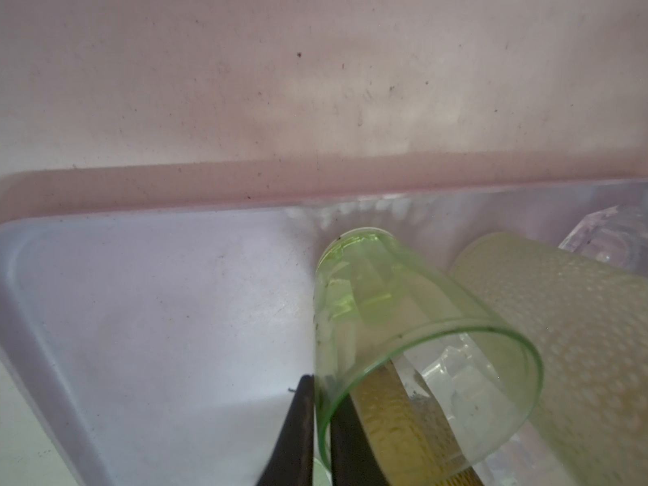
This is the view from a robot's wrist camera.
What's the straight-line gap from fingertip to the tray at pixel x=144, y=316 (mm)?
98 mm.
